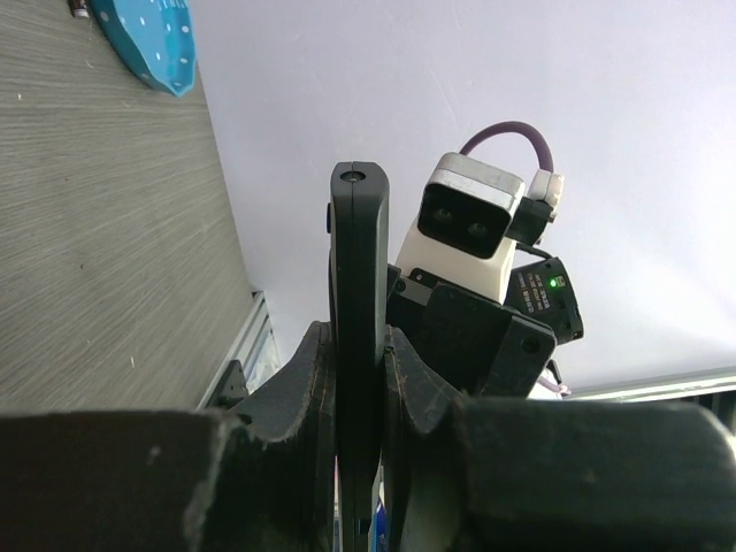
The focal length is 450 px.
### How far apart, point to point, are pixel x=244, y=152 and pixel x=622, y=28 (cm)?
Just about 58.0 cm.

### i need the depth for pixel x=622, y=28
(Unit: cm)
64.5 cm or so.

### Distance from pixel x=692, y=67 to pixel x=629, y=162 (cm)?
That's roughly 15.4 cm.

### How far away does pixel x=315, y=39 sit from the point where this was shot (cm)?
The depth is 63.0 cm.

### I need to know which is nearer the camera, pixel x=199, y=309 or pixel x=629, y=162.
It looks like pixel x=199, y=309 is nearer.

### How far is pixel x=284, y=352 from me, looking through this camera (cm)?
Maybe 80.1 cm.

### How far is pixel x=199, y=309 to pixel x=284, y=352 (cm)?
Around 32.2 cm.

